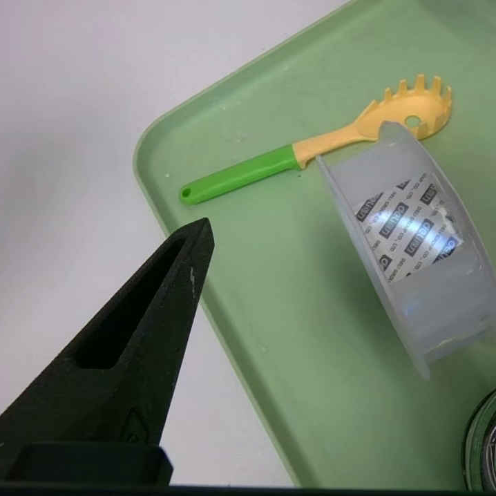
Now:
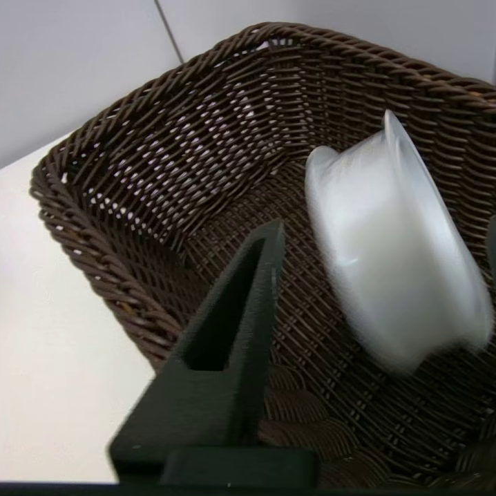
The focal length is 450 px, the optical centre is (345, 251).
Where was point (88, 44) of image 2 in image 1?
out of view
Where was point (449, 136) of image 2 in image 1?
out of view
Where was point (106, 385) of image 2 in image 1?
out of view
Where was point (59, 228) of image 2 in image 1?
out of view
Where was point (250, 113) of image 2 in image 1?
out of view
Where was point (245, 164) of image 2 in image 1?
out of view
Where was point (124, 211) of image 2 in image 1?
out of view
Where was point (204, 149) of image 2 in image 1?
out of view
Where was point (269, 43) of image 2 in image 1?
out of view
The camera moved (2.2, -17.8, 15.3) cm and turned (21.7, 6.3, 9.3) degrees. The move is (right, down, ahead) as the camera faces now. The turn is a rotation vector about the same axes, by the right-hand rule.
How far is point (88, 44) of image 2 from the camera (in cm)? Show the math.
Same point in image 1: out of view, so can't triangulate
Estimated depth ≈ 44.7 cm
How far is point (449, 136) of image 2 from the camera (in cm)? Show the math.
Same point in image 1: out of view, so can't triangulate
Estimated depth ≈ 24.9 cm
